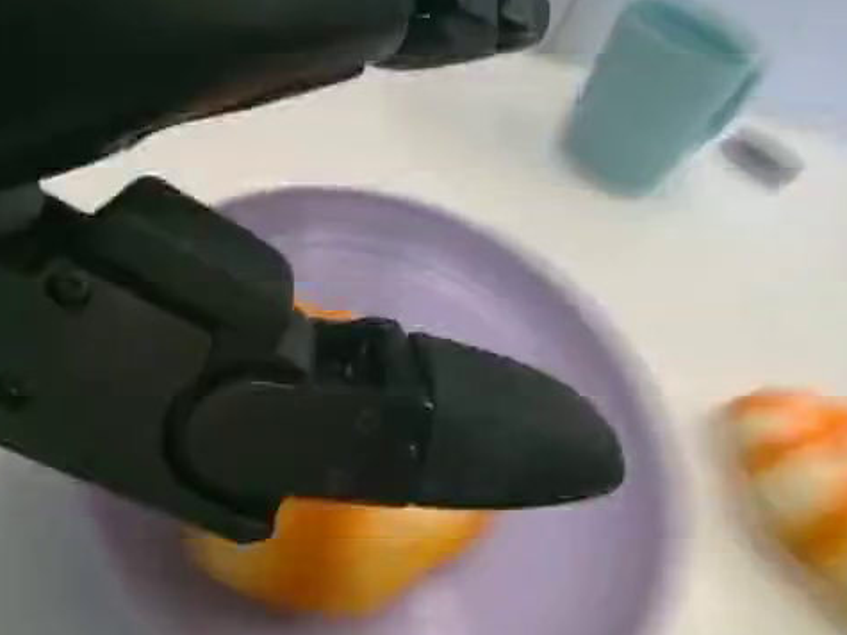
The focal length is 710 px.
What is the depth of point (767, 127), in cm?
51.4
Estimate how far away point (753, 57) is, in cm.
34.4
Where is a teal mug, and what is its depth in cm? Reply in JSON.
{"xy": [658, 91], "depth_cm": 35.9}
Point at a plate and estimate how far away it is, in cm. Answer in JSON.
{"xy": [569, 325], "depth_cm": 28.0}
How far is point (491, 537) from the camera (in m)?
0.223
